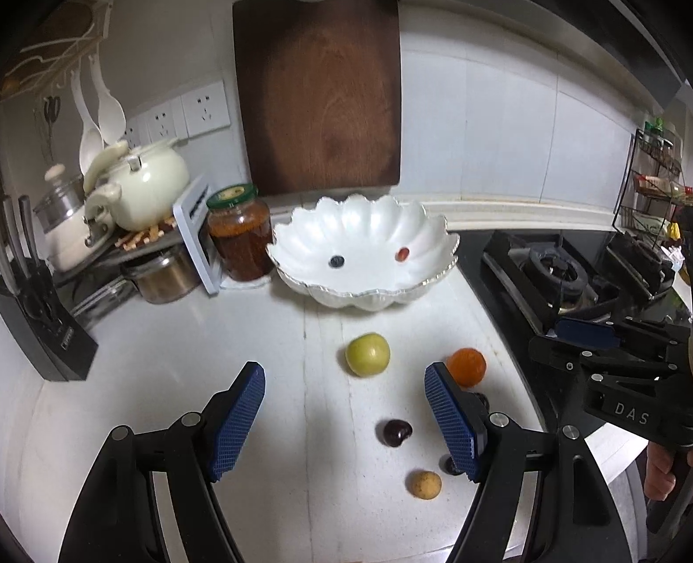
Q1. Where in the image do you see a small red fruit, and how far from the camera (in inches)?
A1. (403,254), 17 inches

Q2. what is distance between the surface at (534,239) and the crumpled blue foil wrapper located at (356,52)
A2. I can't spot any crumpled blue foil wrapper.

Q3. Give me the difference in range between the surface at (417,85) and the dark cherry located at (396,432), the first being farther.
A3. 6 inches

